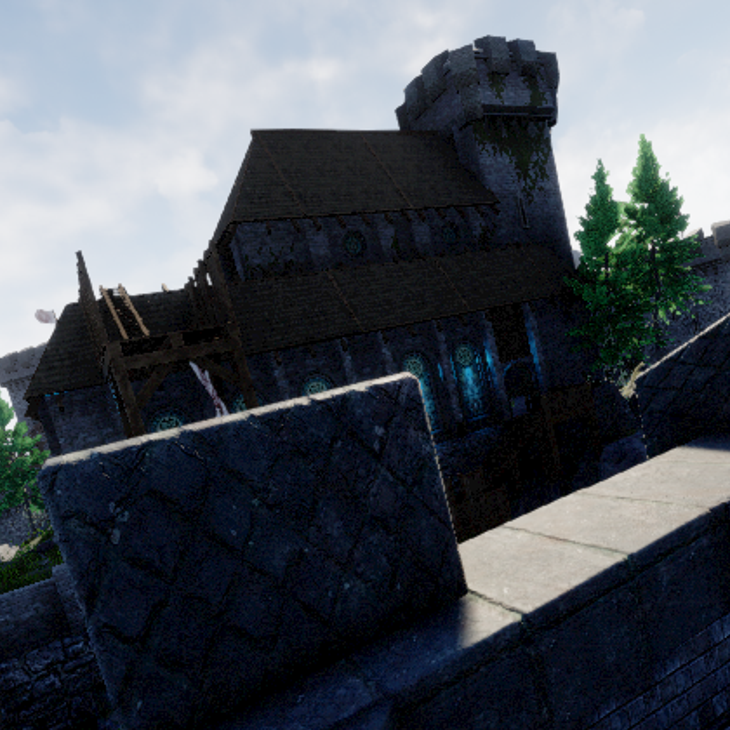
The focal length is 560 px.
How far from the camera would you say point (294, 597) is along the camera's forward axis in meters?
1.97

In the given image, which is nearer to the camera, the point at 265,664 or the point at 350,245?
the point at 265,664

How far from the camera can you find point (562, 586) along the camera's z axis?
2.10m

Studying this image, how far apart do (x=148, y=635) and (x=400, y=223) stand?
30101 millimetres

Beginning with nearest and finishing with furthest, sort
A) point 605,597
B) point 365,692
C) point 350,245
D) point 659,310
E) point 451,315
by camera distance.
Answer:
point 365,692, point 605,597, point 451,315, point 350,245, point 659,310

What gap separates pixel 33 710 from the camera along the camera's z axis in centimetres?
1730

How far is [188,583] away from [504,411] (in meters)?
27.3

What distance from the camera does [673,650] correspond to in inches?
90.9

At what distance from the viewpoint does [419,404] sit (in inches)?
89.7

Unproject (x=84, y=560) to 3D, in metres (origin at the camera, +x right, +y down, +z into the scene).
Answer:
(-0.84, 0.60, 1.73)

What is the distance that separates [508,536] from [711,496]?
42.1 inches

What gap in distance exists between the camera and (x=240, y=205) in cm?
2711

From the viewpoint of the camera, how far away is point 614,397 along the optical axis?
31060 millimetres

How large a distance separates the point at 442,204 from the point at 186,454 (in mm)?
31180

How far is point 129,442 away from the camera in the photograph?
6.09 ft

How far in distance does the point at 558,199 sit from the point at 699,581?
36885 mm

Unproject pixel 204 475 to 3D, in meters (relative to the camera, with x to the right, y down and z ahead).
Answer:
(-0.53, 0.38, 1.90)

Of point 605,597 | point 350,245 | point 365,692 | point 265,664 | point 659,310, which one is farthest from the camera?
point 659,310

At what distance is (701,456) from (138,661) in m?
3.36

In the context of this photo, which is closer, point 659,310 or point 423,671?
point 423,671

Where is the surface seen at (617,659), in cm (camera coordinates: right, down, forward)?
(107, 125, 212)

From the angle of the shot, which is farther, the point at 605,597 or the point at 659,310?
the point at 659,310

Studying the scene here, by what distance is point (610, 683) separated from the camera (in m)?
2.09
